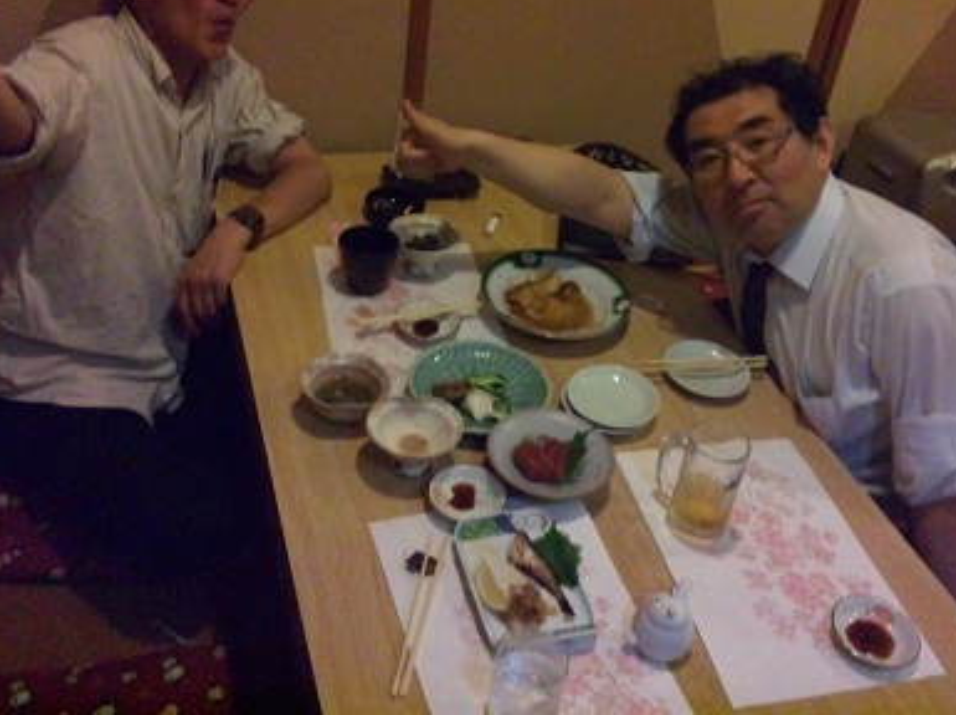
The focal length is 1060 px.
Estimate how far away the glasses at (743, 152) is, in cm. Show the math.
Endpoints: (687, 169), (788, 139)
Real span ≈ 13.2 cm
Span in the image = √((788 − 687)² + (169 − 139)²) = 105 px
Distance from the camera = focal length × real span ÷ span in the image = 1060 × 13.2 ÷ 105 = 133.3 cm
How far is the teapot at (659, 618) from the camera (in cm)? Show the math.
Endpoints: (677, 583), (677, 661)
Real span ≈ 8.4 cm
Span in the image = 661 − 583 = 78 px
Distance from the camera = focal length × real span ÷ span in the image = 1060 × 8.4 ÷ 78 = 114.2 cm
